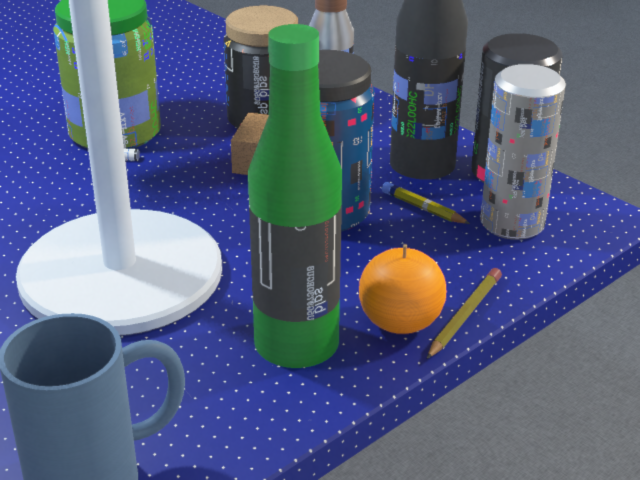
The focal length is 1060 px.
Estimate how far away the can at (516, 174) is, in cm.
84.2
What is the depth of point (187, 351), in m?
0.738
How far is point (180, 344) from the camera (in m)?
0.744
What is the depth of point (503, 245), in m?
0.851
